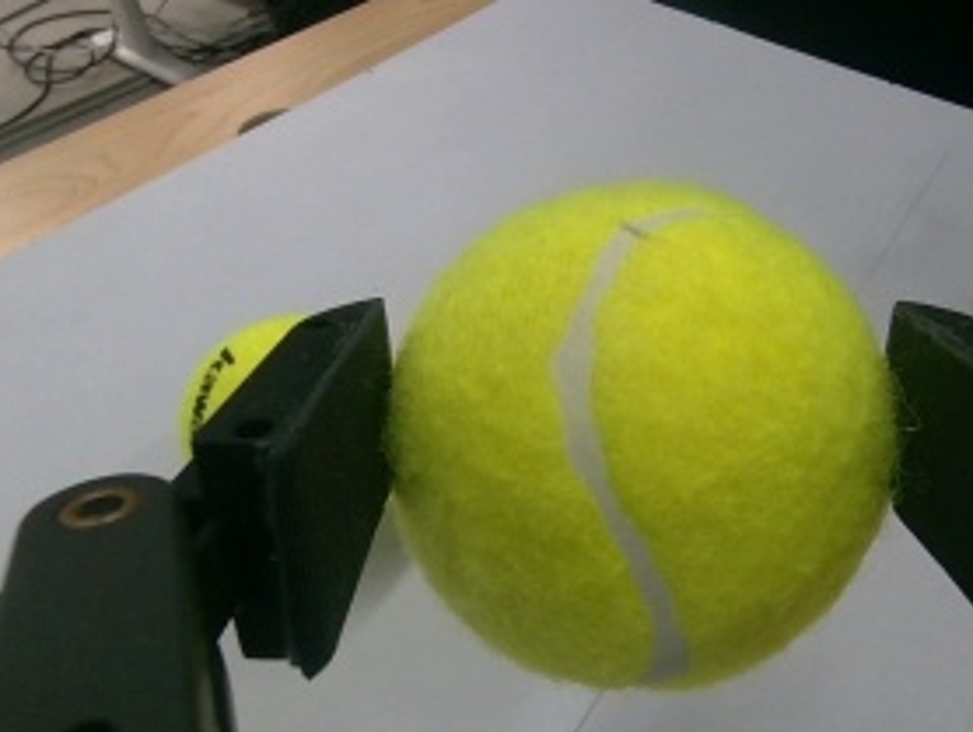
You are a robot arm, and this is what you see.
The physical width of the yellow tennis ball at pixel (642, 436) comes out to 6.6 cm.
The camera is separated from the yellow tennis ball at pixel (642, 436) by 8.5 cm.
